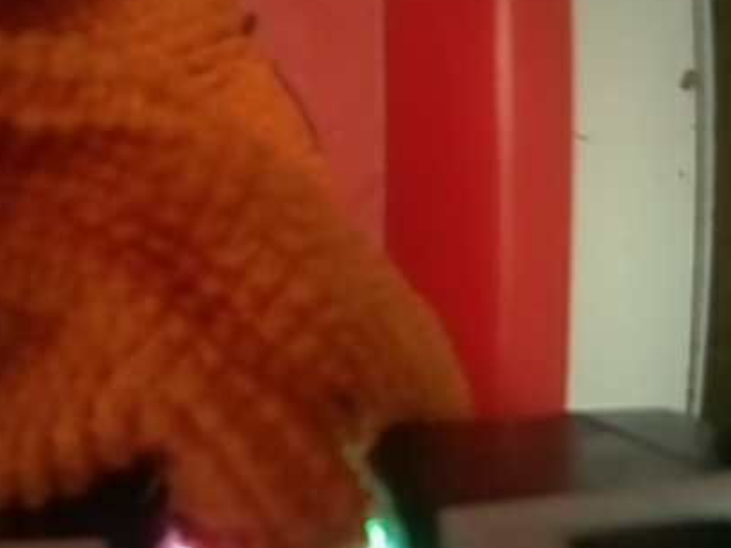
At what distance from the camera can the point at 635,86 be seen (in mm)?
103

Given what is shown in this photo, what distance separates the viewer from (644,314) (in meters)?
0.11

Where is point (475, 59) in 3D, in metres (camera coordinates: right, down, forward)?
(0.013, -0.026, 0.073)

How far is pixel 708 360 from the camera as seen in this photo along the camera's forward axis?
4.46 inches

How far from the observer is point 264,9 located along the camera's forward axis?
2.98 inches

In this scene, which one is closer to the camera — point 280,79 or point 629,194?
point 280,79

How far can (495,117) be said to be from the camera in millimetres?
72

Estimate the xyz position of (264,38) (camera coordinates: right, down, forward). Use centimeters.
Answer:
(-1.3, -3.1, 7.6)

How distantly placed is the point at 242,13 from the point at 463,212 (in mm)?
37

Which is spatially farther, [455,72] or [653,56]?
[653,56]

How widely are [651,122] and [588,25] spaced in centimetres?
2.0

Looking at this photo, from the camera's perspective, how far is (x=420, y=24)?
78mm

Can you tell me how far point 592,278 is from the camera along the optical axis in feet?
0.33

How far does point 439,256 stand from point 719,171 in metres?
0.06

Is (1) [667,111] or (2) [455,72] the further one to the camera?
(1) [667,111]

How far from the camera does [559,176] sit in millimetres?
75

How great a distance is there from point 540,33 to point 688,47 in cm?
5.1

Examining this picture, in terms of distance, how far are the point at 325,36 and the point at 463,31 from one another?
18mm

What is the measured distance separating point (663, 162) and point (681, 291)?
23 mm

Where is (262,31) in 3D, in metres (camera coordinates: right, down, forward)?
(-0.013, -0.031, 0.076)

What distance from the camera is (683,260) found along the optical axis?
4.31 inches
